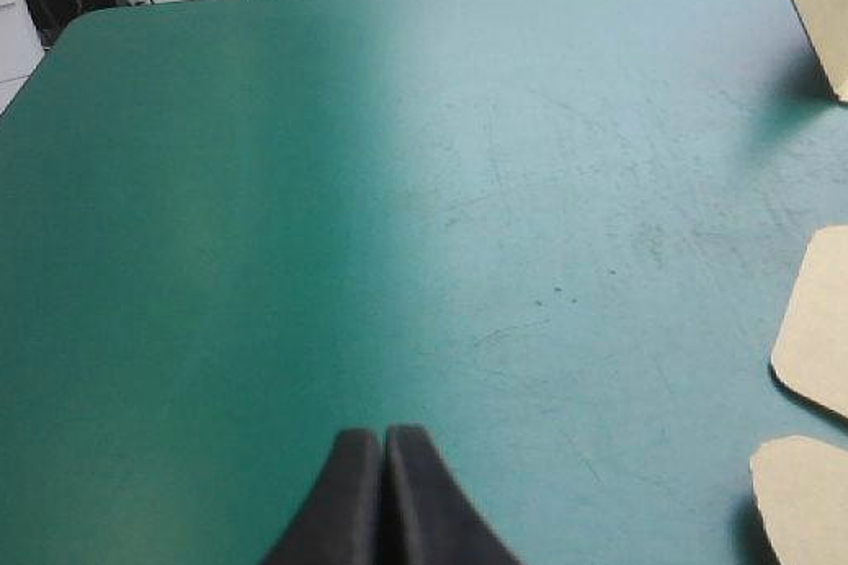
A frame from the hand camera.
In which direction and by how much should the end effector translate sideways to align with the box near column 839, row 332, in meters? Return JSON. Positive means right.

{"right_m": 0.190}

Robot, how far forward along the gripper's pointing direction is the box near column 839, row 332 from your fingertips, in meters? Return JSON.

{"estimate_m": 0.202}

